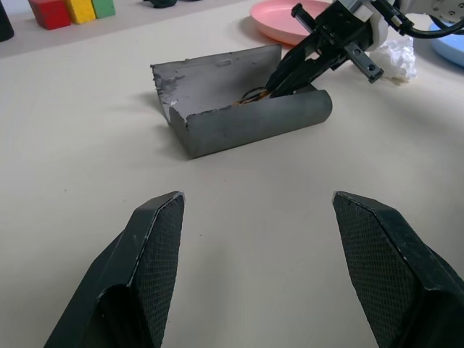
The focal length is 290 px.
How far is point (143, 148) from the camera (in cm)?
26.1
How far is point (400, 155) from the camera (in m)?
0.262
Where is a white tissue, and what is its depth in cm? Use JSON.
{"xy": [394, 57], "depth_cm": 36.7}
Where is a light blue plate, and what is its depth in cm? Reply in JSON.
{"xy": [448, 46], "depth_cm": 40.3}
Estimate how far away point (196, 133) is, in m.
0.243
